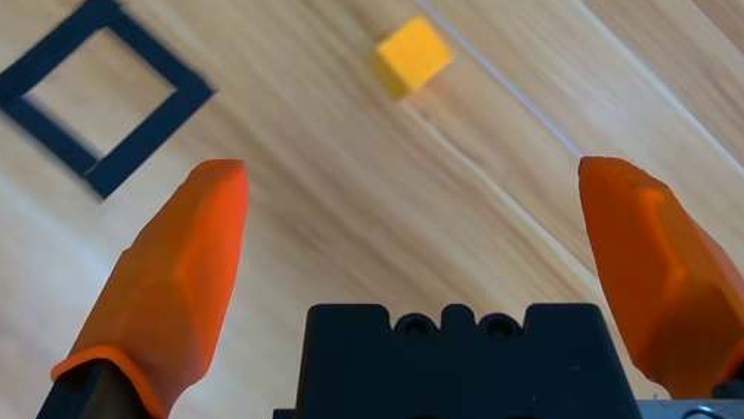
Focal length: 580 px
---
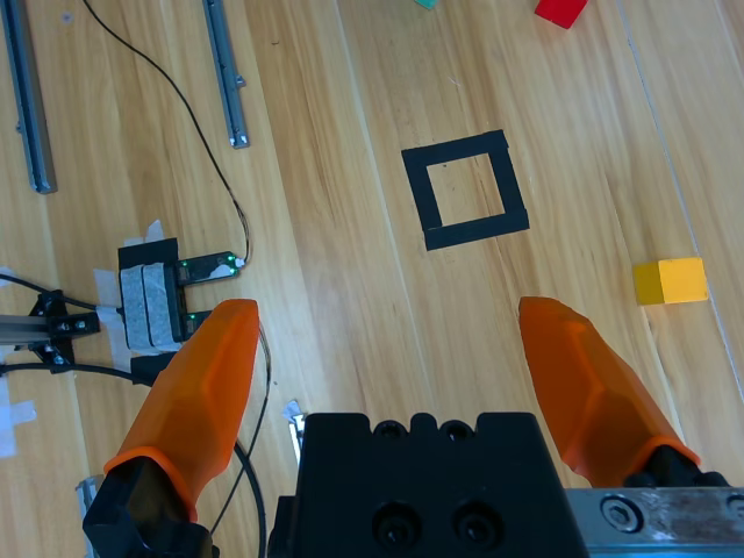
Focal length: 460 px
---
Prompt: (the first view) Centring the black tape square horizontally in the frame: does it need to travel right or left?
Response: right

